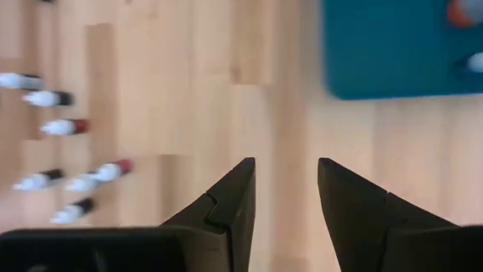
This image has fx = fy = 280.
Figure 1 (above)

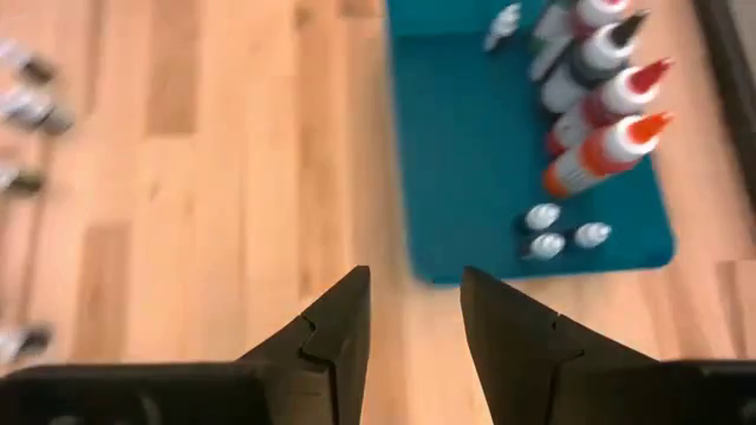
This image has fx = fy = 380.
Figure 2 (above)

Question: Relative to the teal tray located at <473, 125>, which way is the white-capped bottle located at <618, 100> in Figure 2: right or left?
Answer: Right

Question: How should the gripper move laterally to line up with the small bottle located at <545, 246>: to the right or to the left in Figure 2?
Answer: Right

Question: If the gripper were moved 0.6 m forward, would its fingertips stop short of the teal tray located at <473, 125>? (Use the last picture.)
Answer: No

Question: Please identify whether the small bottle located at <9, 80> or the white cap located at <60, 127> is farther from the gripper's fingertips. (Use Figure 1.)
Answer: The small bottle

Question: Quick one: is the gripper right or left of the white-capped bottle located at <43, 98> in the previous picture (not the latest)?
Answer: Right

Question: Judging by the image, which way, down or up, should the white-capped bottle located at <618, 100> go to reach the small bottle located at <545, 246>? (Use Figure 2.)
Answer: Down

